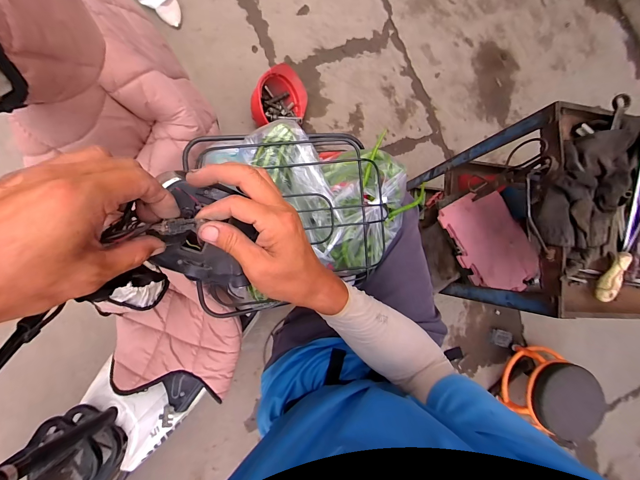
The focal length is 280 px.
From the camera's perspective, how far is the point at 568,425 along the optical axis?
1011mm

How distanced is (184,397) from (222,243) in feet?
2.334

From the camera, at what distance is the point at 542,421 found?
3.350 feet

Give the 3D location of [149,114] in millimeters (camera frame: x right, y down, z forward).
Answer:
(-265, -195, 433)

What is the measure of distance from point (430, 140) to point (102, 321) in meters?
1.522

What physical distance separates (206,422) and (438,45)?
6.083 ft

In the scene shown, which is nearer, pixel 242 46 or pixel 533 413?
pixel 533 413

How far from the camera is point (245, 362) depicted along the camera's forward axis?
1076 mm

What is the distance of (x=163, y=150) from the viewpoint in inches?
18.40

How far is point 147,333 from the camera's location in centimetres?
76.6

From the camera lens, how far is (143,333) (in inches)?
30.18

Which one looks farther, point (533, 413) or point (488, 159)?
point (488, 159)

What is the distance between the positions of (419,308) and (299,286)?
37.8 cm

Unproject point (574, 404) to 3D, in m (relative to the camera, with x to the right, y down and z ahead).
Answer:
(0.930, 0.600, 1.016)

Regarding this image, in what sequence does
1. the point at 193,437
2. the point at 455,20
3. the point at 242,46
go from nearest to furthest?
the point at 193,437 → the point at 242,46 → the point at 455,20

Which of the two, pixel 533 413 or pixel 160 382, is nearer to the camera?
pixel 160 382

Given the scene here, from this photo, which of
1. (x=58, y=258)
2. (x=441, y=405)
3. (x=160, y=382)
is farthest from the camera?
(x=160, y=382)

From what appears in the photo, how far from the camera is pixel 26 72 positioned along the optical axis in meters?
0.225

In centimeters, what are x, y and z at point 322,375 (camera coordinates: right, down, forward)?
(0.5, 24.1, 49.2)

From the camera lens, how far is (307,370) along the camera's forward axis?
50.4 centimetres

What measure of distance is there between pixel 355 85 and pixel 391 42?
0.261 meters

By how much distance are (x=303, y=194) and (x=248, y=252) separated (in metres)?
0.195

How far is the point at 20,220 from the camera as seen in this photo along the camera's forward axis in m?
0.146
